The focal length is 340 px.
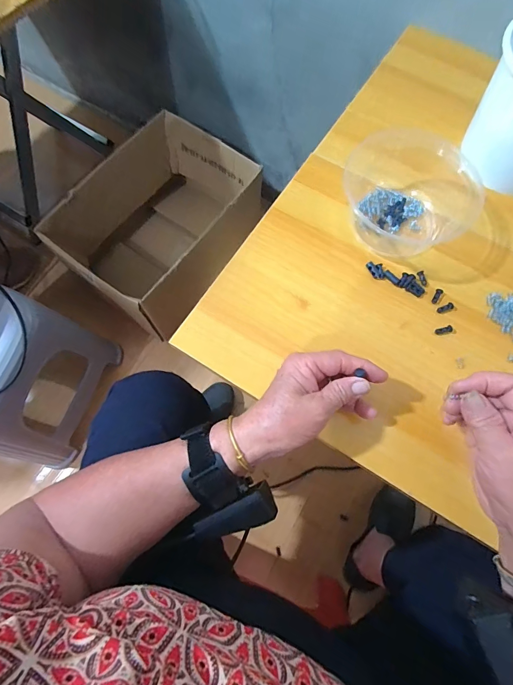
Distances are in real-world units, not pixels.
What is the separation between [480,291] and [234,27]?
633 mm

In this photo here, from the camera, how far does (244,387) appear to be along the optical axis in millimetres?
332

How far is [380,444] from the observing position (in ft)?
1.019

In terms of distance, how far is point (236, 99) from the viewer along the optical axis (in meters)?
0.745

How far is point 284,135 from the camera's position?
2.534 feet

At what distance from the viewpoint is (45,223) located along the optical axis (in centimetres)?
70.0

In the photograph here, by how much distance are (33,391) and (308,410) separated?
0.744m

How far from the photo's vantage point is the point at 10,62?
646 mm

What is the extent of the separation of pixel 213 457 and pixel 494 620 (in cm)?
20.7

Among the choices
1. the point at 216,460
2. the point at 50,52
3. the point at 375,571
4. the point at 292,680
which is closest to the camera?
the point at 292,680

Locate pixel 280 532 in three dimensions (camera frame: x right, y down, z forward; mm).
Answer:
(49, 389, 705)

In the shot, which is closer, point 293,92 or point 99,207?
point 293,92

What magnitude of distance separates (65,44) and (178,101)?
0.311 metres

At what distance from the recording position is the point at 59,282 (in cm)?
86.0

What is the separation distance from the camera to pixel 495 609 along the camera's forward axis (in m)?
0.216

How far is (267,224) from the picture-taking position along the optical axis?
0.383 m

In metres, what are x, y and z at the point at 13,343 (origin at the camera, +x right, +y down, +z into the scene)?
(-0.372, 0.001, 0.527)

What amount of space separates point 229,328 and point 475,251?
281mm

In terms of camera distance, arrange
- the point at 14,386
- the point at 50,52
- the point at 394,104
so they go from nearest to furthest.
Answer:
the point at 394,104
the point at 14,386
the point at 50,52

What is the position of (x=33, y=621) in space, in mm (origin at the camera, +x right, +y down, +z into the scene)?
(-108, 134, 166)

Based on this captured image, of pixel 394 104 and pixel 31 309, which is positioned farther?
pixel 31 309

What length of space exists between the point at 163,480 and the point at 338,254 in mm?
282

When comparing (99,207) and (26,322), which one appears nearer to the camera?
(26,322)
